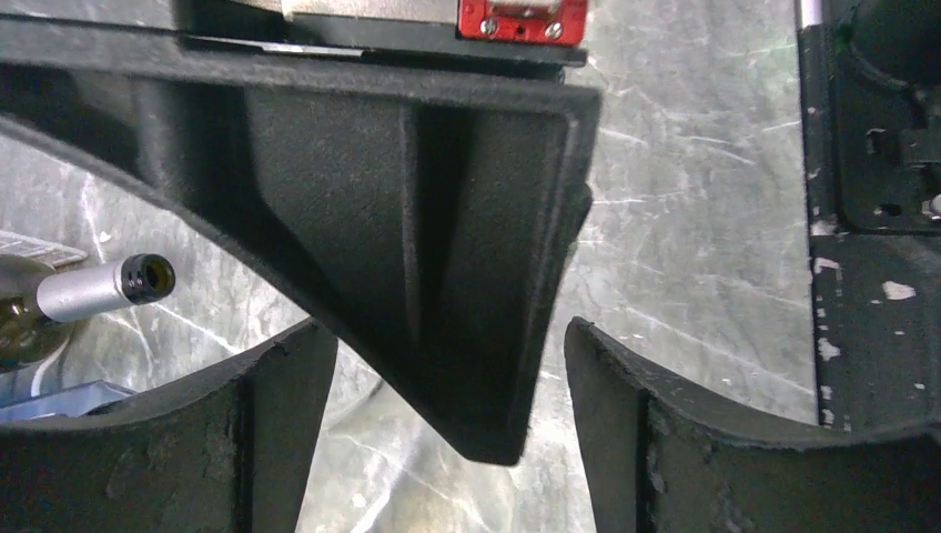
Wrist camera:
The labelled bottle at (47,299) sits 272mm from the camera.
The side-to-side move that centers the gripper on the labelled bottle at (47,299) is 237mm to the left.
